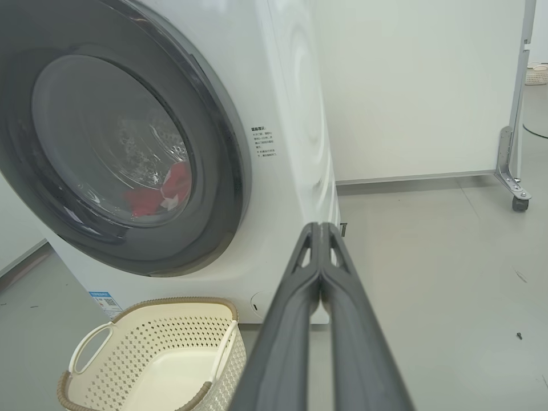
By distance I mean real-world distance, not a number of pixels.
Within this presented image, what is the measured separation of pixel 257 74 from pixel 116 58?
0.633 feet

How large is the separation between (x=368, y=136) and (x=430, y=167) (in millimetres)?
253

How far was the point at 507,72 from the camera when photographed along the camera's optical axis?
73.7cm

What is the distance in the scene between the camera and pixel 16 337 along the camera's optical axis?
0.861 meters

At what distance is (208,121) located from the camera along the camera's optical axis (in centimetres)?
37.6

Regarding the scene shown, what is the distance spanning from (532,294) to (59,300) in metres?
1.333

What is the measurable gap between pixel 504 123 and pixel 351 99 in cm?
49.8

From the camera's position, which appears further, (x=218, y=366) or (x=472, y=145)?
(x=472, y=145)

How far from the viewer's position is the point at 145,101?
458mm

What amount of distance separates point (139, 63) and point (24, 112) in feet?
0.929

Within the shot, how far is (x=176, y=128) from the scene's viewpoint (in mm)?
467

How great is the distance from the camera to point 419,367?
0.490m

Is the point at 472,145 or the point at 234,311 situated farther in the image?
the point at 472,145

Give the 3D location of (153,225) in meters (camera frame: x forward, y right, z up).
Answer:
(0.558, -0.226, -0.037)

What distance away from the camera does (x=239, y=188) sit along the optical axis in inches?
16.74

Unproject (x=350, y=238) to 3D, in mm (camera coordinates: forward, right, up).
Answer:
(878, 242, -107)

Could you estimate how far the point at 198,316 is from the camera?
0.618 metres

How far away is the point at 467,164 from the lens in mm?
911

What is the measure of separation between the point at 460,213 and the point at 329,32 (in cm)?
69.9

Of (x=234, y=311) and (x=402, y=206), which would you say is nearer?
(x=234, y=311)

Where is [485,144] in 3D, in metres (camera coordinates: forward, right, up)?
(0.859, 0.703, 0.204)

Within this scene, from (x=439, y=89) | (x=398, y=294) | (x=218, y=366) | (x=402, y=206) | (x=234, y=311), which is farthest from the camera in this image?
(x=402, y=206)

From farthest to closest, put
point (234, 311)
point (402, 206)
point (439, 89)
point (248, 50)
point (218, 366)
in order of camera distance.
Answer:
point (402, 206) → point (439, 89) → point (234, 311) → point (218, 366) → point (248, 50)
